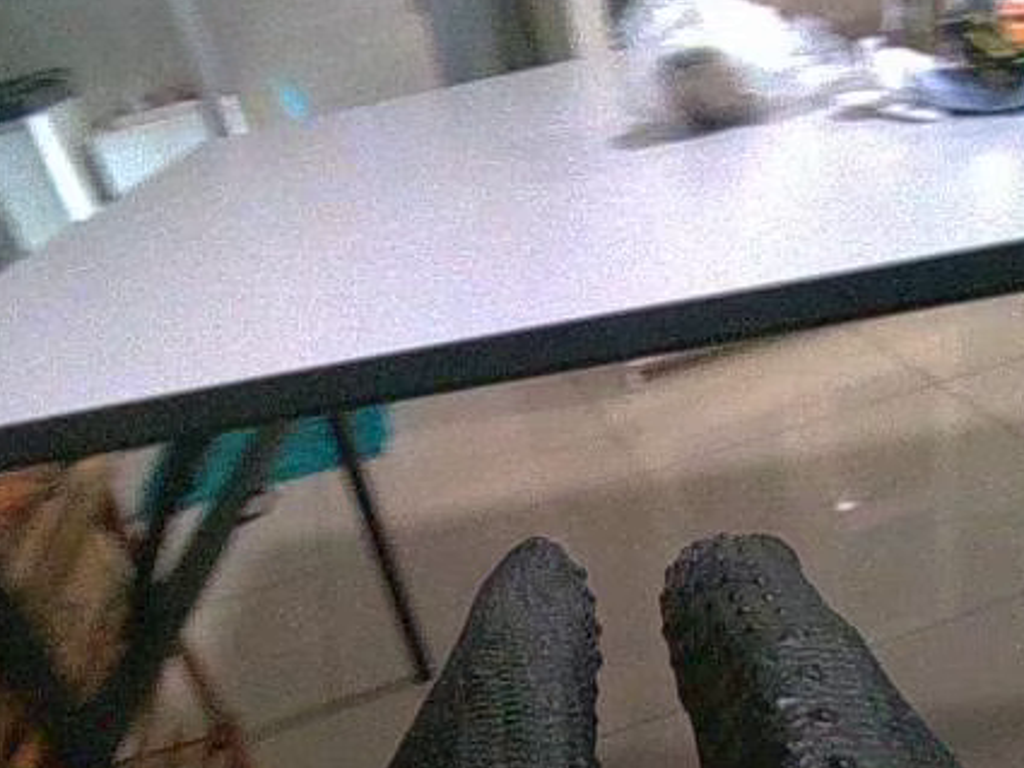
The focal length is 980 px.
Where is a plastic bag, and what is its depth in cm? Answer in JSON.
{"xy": [711, 58], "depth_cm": 52.9}
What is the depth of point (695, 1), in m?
0.53
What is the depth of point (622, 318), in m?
0.35
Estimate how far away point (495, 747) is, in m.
0.07
